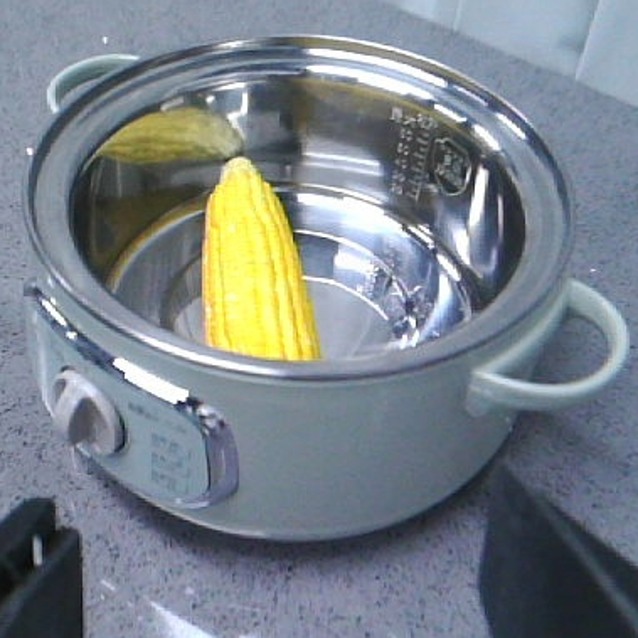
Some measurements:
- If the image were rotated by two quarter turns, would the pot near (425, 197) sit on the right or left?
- left
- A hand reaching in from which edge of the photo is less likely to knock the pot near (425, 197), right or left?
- left
